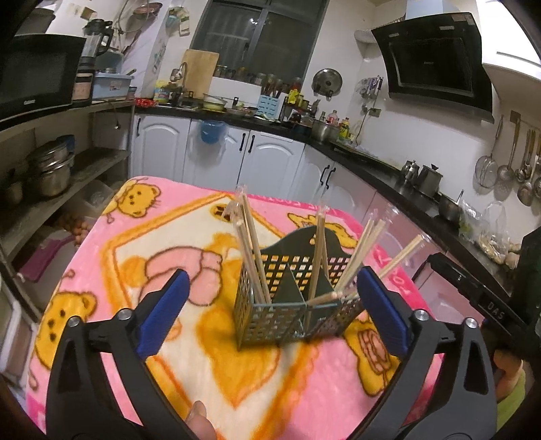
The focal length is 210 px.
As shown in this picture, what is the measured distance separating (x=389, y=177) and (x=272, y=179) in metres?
0.86

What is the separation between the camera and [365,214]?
0.79 metres

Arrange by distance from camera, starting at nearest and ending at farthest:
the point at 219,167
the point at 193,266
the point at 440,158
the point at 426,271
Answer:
the point at 193,266 → the point at 426,271 → the point at 440,158 → the point at 219,167

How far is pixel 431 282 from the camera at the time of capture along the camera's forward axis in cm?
44.6

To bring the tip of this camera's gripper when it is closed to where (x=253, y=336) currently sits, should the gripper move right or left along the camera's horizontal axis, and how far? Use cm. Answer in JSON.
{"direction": "left", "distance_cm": 2.1}

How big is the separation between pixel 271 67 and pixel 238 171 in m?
1.13

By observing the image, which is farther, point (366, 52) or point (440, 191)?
point (366, 52)

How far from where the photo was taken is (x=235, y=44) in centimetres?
149.2

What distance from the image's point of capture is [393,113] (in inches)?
49.92

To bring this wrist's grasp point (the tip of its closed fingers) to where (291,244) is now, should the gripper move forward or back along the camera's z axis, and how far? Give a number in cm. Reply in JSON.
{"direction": "forward", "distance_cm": 12.5}

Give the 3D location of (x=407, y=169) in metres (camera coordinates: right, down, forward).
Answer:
(0.756, -0.252, 0.946)

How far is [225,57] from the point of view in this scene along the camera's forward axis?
1.53m

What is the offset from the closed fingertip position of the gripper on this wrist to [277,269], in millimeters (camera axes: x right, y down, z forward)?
(10, 36, 139)

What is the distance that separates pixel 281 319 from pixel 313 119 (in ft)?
5.35

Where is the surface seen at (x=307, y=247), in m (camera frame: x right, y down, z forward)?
(0.048, 0.041, 0.264)

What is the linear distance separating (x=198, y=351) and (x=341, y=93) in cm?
220.2

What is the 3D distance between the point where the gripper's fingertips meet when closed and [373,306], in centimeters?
6.8

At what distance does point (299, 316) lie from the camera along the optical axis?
220mm

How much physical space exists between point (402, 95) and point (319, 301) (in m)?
1.56

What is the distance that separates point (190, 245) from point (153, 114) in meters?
1.20

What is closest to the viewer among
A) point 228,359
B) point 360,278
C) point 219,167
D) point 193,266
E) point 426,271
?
point 360,278

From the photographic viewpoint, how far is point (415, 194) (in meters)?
0.76

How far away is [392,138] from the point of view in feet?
4.20

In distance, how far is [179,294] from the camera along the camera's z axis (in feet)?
0.32

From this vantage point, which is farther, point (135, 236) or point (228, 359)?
point (135, 236)

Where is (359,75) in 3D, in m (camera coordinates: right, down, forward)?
(0.912, -1.420, 1.630)

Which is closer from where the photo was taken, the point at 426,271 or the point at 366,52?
the point at 426,271
